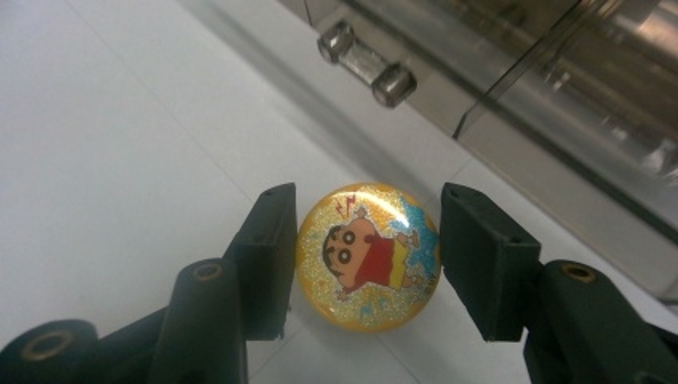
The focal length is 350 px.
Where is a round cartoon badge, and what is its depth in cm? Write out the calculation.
Pixel: (368, 258)
Endpoints: (368, 184), (368, 330)
Span in the image = 330 - 184 = 146 px
True span ≈ 3.6 cm
Distance = focal length × true span / span in the image = 350 × 3.6 / 146 = 8.6 cm
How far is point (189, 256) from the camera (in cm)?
14.1
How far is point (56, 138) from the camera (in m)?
0.16
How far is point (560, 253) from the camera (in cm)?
13.3
